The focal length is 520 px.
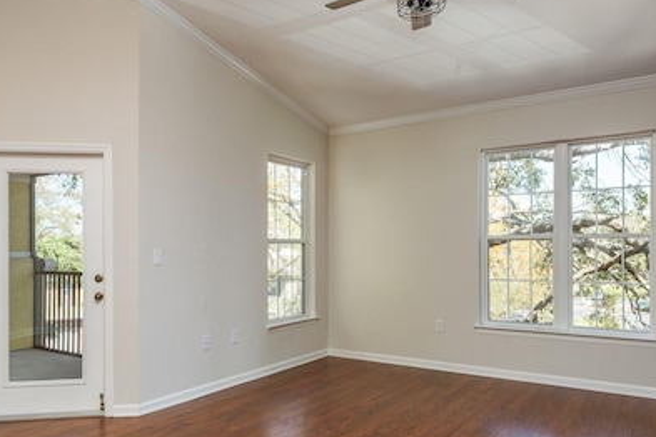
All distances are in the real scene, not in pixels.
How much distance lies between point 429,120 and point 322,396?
3037 millimetres

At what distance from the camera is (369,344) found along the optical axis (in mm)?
5856

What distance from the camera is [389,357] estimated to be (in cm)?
570

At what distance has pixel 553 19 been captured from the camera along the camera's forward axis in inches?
147

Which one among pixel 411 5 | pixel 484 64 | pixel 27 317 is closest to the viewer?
pixel 411 5

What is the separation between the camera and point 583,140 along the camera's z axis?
4898 mm

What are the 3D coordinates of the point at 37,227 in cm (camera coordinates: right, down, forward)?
(-211, 7, 367)

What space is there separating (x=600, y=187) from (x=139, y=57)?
4047 mm

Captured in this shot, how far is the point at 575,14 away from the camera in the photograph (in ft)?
12.0

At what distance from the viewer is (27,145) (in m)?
3.57

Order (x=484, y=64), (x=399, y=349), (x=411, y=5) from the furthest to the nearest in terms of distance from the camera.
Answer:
(x=399, y=349)
(x=484, y=64)
(x=411, y=5)

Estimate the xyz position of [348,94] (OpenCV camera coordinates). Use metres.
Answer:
(0.19, -1.22, 5.28)

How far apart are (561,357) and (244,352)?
291cm

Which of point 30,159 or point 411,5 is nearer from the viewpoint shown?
point 411,5

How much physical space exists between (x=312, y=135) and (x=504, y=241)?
7.78 feet

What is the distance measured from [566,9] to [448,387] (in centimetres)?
313

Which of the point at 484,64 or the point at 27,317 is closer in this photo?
the point at 27,317

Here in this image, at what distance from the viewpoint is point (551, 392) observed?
4543mm

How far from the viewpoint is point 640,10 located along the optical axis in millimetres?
3585

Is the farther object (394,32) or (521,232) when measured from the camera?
(521,232)

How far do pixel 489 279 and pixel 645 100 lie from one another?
6.66 ft

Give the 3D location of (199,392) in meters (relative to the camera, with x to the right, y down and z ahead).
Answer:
(-1.08, 1.46, 4.22)

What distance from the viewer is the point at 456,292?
534 cm
